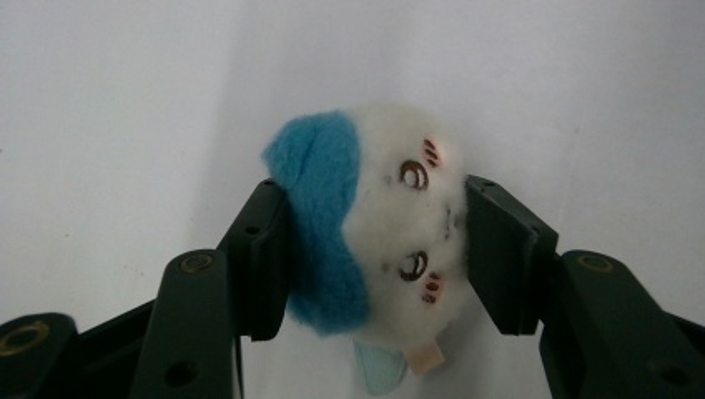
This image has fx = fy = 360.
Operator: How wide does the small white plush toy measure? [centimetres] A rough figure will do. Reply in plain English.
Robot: Something like 4cm.
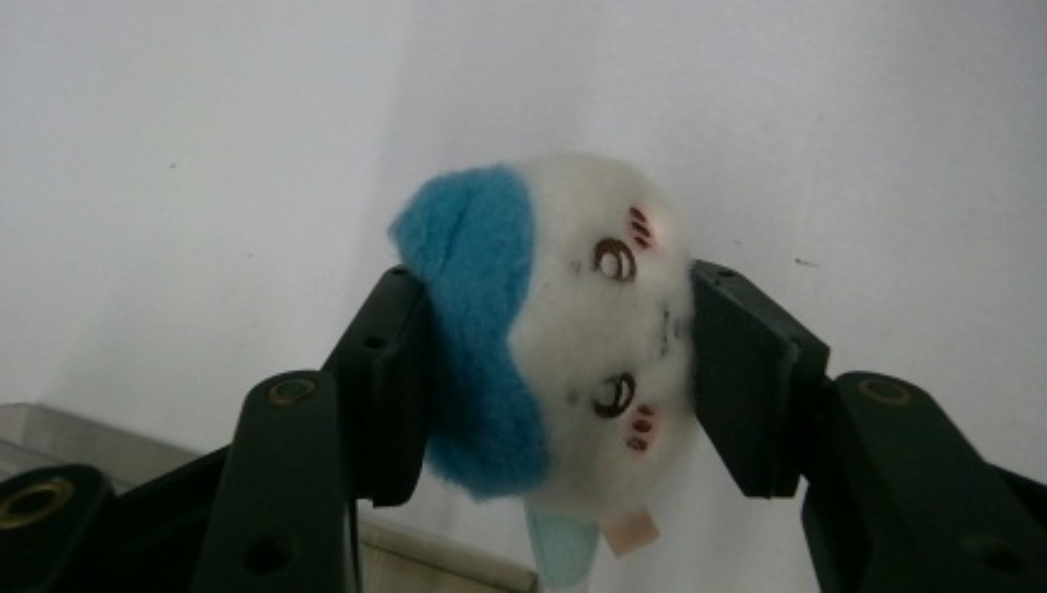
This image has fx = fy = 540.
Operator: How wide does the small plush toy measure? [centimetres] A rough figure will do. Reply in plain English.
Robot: Something like 4cm.
